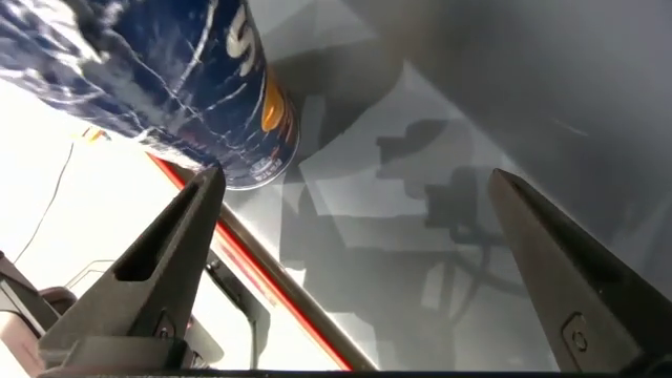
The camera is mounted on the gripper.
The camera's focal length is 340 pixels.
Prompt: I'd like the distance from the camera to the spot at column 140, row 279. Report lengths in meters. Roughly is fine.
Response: 0.08 m.

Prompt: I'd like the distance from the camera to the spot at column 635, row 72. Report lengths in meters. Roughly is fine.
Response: 0.24 m.

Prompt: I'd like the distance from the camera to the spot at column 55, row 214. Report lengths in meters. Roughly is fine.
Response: 1.09 m.

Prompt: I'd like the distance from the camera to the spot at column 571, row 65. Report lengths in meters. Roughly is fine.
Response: 0.23 m.

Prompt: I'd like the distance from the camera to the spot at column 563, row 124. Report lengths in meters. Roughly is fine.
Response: 0.23 m.

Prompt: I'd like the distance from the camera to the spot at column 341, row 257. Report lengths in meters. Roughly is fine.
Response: 0.21 m.

